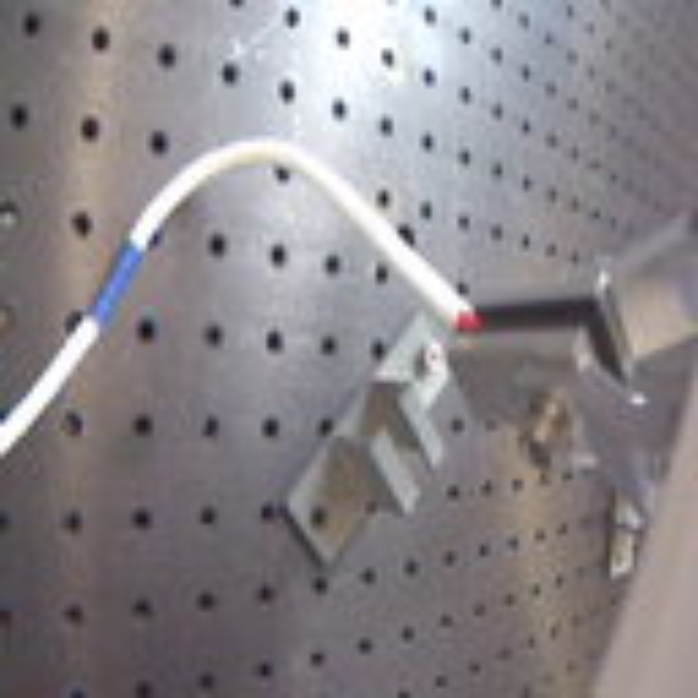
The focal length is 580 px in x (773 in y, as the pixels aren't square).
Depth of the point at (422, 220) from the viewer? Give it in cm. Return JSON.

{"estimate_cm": 26.0}

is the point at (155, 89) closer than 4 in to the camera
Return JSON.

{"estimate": false}

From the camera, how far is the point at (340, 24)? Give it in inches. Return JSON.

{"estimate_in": 9.1}

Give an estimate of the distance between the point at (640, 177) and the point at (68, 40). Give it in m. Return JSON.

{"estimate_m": 0.385}

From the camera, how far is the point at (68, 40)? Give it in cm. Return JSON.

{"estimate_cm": 16.7}

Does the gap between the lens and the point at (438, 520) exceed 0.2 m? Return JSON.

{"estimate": true}

